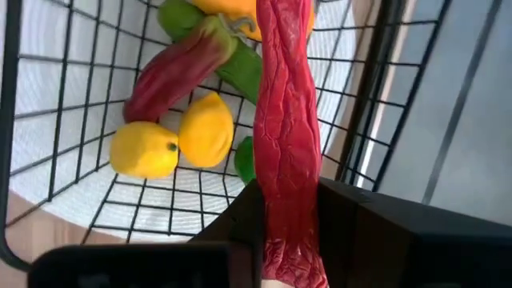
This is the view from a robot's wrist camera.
[INFO] the dark red pepper span: 11 cm
[INFO] the red chilli observed depth: 9 cm
[INFO] width across the dark red pepper: 4 cm
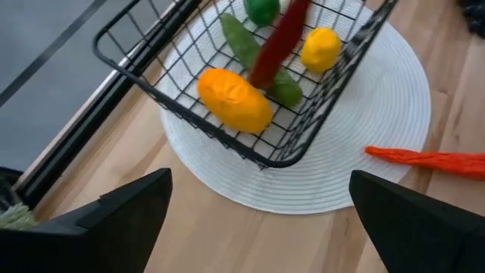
[INFO] the orange mango span: 10 cm
[INFO] the lemon observed depth: 31 cm
[INFO] width across the orange mango: 6 cm
